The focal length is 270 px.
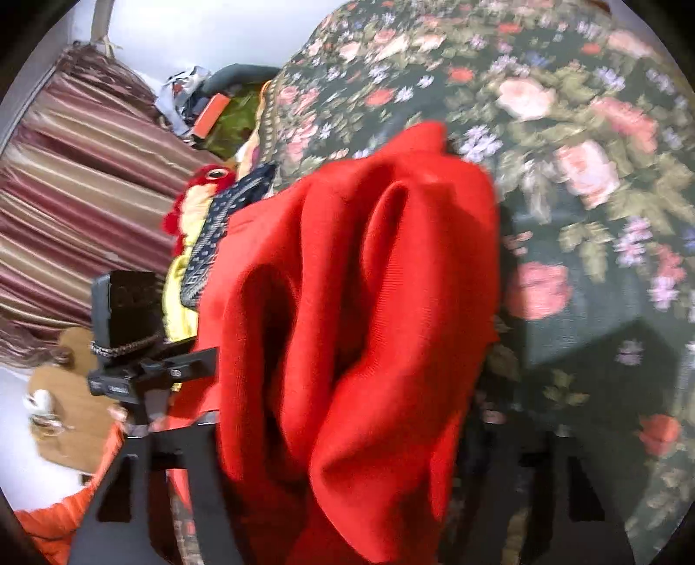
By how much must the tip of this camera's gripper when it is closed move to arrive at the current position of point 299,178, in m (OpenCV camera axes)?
(-0.044, -0.136, 0.083)

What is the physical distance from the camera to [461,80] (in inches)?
5.01

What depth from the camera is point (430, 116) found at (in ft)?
0.453

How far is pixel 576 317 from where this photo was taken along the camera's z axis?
0.255 feet

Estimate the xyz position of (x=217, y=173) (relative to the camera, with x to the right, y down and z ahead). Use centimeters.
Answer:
(-37.7, -34.4, 64.0)

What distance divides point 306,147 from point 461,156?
144 millimetres

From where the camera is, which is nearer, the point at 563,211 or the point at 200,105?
the point at 563,211

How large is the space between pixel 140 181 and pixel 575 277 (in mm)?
2140

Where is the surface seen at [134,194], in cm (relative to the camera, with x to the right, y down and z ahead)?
(-147.6, -67.5, 129.1)

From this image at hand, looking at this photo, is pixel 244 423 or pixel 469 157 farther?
pixel 469 157

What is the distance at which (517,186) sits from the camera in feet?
0.335

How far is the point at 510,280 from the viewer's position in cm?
10.1

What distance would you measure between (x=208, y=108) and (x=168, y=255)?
101.9 cm

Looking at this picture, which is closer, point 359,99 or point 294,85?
point 359,99

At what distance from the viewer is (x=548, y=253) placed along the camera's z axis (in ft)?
0.296

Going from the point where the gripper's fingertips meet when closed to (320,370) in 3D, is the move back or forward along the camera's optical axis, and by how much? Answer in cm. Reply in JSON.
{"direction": "back", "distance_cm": 6.8}

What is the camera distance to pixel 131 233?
4.327ft

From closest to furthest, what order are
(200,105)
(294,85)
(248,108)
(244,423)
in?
(244,423) < (294,85) < (200,105) < (248,108)

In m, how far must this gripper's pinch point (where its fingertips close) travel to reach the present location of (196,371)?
0.110

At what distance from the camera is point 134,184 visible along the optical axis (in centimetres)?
128.4

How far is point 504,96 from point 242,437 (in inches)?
8.41

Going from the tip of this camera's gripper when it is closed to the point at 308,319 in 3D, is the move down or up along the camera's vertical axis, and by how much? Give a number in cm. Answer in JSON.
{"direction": "up", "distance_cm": 3.0}

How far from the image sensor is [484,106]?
0.119 meters

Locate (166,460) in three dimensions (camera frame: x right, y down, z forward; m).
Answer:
(-0.058, 0.053, 0.057)

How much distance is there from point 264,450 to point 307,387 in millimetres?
25

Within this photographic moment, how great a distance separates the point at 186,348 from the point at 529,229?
0.292 metres

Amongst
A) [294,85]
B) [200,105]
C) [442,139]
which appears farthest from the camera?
[200,105]
